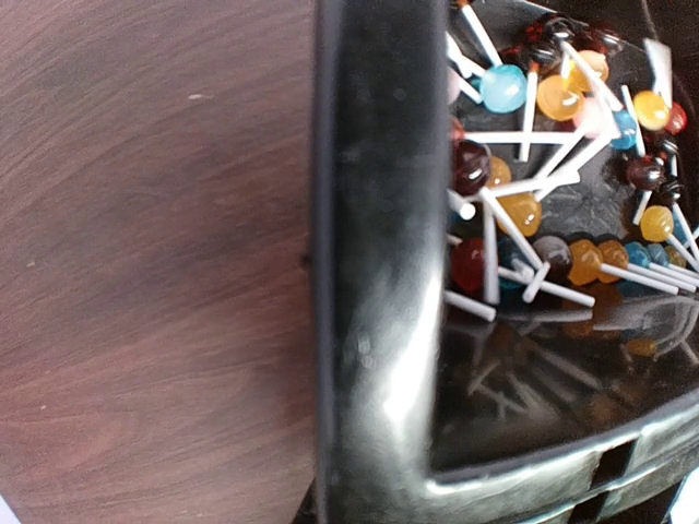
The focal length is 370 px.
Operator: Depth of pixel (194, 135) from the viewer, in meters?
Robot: 0.157
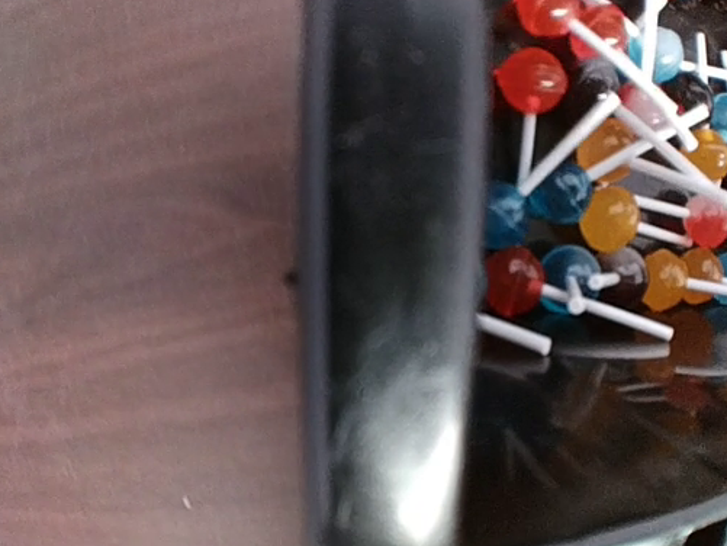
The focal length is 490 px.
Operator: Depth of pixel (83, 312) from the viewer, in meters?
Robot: 0.144
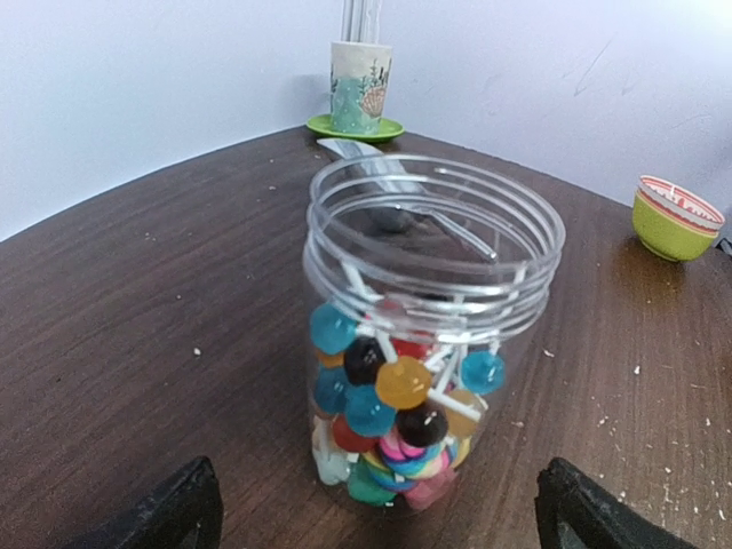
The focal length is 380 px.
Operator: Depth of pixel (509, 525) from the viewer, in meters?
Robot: 0.134
